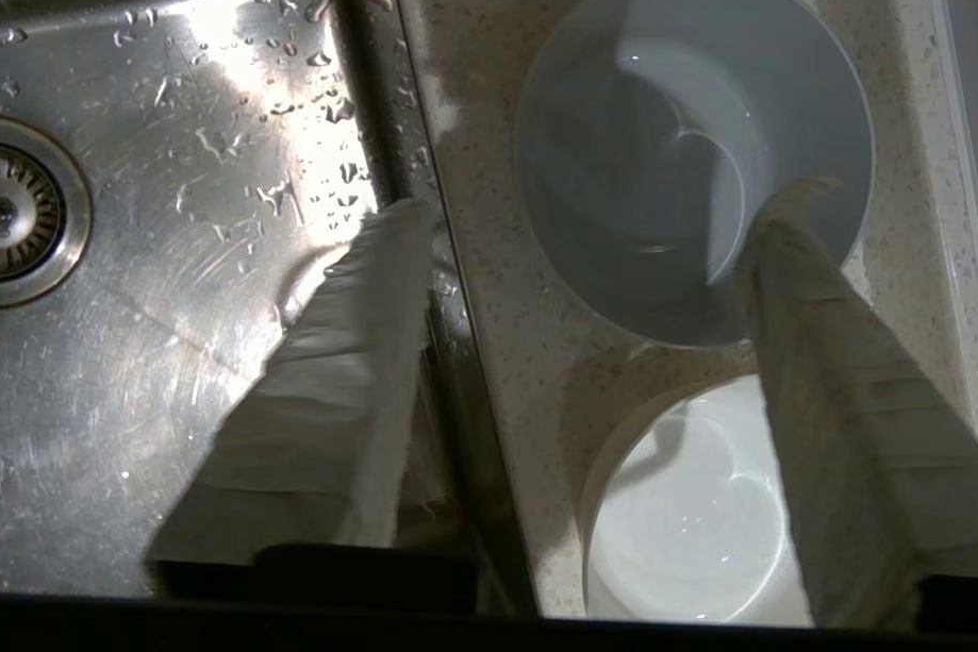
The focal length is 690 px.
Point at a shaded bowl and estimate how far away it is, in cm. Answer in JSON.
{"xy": [668, 89], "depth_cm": 27.2}
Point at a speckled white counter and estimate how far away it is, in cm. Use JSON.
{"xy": [503, 334], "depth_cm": 25.4}
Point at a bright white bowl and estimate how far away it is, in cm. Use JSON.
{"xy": [691, 524], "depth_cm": 26.6}
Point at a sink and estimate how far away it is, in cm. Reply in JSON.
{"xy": [104, 386], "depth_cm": 42.6}
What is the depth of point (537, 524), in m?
0.257
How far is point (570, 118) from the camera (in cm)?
26.3
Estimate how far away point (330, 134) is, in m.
0.447
